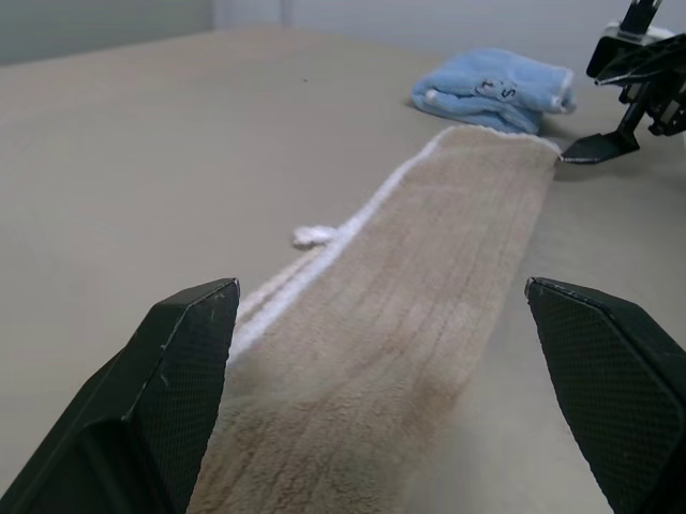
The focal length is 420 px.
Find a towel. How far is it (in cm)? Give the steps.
Pixel: (429, 278)
Edge pixels: (265, 283), (472, 371)
Size in pixels = √((472 - 265)² + (371 - 283)²) = 225 px
Actual size ≈ 11.3 cm
Depth = focal length × actual size / size in pixels = 420 × 11.3 / 225 = 21.1 cm
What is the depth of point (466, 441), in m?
0.162
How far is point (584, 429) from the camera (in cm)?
7.8
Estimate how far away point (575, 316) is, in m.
0.083
